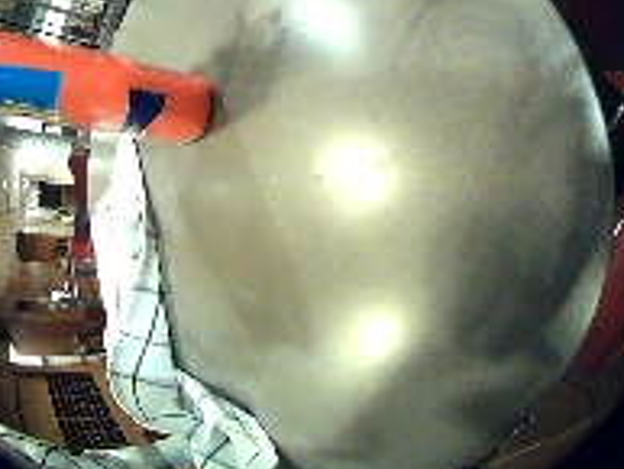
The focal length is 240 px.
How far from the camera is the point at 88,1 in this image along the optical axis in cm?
176.7

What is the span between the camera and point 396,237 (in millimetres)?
101

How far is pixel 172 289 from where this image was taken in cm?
23.4

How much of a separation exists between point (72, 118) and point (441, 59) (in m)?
0.185

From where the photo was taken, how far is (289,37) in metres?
0.100

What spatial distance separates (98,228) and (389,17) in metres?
0.471

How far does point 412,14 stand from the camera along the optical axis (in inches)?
2.63

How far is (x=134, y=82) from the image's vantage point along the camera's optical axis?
9.4 centimetres

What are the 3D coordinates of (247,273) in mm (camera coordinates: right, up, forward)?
(-39, -26, 158)

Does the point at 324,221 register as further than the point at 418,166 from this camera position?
Yes

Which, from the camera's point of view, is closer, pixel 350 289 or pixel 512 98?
pixel 512 98

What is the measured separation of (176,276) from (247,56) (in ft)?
0.675

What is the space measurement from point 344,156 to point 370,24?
6.3 cm

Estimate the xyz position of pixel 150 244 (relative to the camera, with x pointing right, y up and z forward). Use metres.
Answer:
(-0.161, -0.024, 0.231)

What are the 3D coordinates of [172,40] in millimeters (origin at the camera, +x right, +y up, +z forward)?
(-155, 190, 174)

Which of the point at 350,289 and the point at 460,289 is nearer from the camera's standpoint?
the point at 460,289

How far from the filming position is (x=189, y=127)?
13.9 cm

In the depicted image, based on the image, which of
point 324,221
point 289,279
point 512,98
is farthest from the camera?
point 289,279

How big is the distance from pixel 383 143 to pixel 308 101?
0.142ft

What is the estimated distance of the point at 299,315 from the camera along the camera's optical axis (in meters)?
0.141

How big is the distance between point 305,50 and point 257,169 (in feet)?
0.239

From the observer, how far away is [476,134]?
73mm

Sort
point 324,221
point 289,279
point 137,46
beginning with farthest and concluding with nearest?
point 137,46 > point 289,279 > point 324,221
